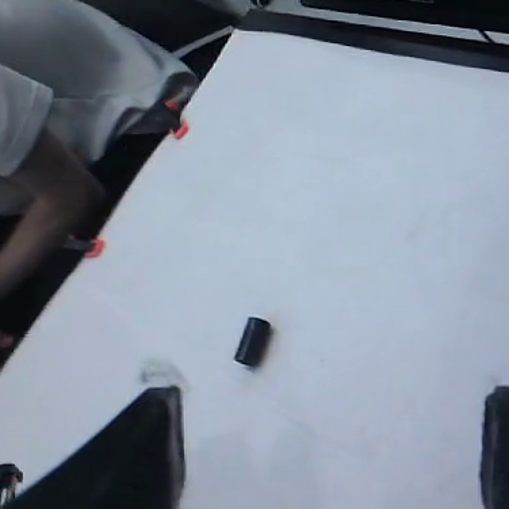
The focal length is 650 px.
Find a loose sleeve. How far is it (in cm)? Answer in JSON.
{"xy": [253, 343], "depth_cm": 49.6}
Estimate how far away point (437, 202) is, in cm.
47.9
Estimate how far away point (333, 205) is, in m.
0.532
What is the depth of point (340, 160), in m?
0.550
